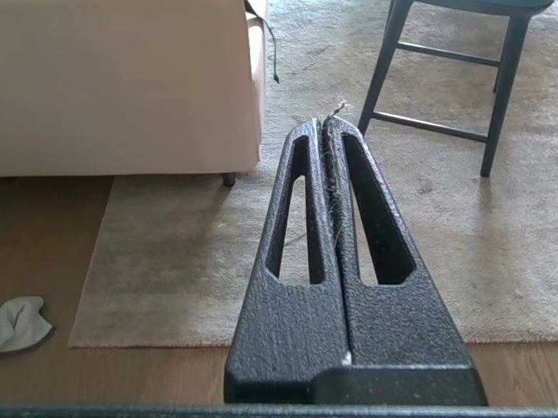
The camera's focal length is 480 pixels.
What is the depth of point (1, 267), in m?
1.221
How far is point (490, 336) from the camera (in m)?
1.071
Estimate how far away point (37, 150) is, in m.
1.140
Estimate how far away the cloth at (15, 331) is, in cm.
114.2
